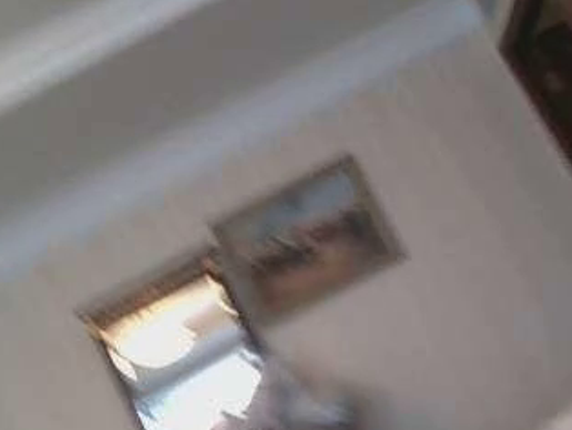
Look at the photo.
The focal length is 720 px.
distance from camera to the surface at 223,0: 3.02 meters.
sensor-to-surface at 277,257 distance: 3.65 meters.
lens-to-surface at 0,327 distance: 3.78 meters.
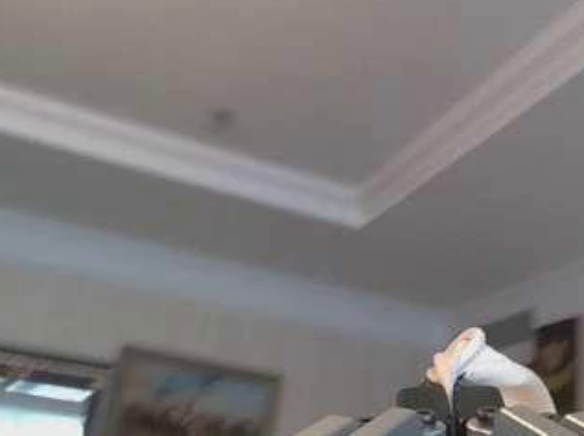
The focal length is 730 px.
distance from camera to the surface at 397,324: 4.13 meters.
sensor-to-surface at 186,0 distance: 2.11 meters.
lens-to-surface at 327,405 distance: 3.83 meters.
